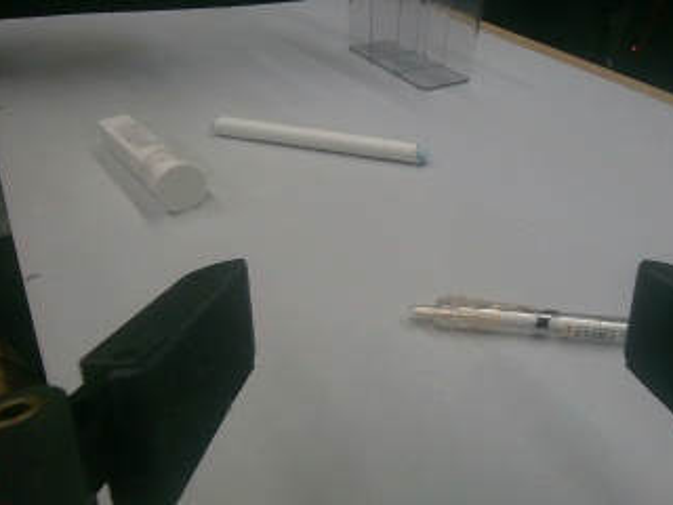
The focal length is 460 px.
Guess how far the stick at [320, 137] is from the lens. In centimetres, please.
Approx. 30.0 centimetres.
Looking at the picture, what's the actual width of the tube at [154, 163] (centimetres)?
Approx. 2.2 centimetres.
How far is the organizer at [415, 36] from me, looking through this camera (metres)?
Approx. 0.399 metres.
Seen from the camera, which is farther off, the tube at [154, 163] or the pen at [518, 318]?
The tube.
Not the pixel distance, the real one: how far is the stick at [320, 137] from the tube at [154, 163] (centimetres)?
Approx. 10.4 centimetres.
